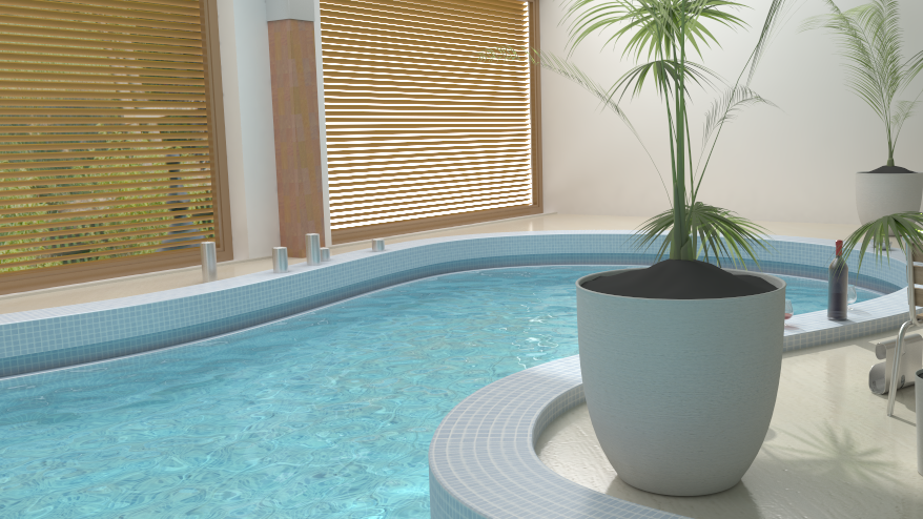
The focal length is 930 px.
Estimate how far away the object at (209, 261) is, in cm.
738.3
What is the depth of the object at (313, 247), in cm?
770.4
